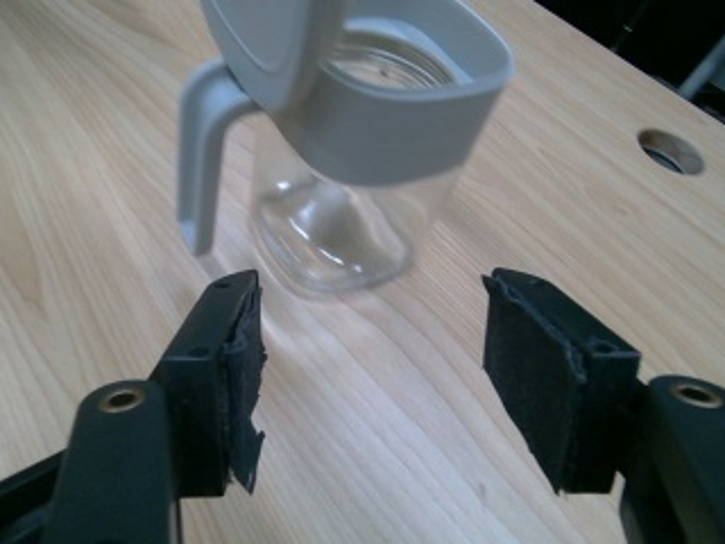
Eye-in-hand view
Assess if pixel 422,298 is at a larger distance from the camera than the jug at 352,146. (yes/no) -> yes
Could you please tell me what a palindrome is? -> A palindrome is a word or phrase that reads the same backwards as forwards, such as "level".
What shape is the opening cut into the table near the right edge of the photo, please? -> Round
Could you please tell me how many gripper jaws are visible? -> Two jaws
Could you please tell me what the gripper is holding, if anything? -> The gripper isn't holding anything; its jaws are open and empty.
Report the depth value at pixel 121,26. -> Estimated at 30.2 cm.
